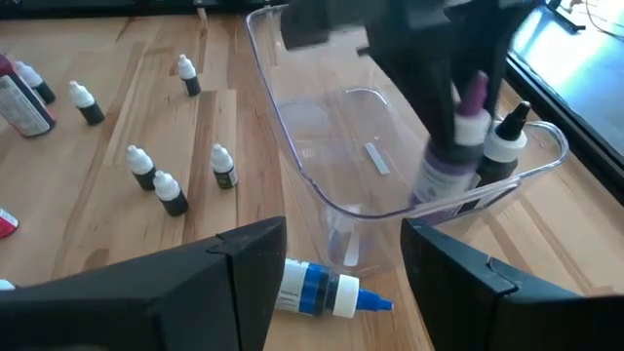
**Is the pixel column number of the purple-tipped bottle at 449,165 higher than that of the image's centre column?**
Yes.

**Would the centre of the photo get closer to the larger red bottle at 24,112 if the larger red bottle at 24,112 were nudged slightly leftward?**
No.

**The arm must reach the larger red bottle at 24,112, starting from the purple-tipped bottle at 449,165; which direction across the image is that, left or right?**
Left.

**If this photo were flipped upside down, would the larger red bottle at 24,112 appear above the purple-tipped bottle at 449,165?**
No.

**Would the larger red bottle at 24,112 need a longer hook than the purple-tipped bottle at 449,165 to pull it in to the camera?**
Yes.

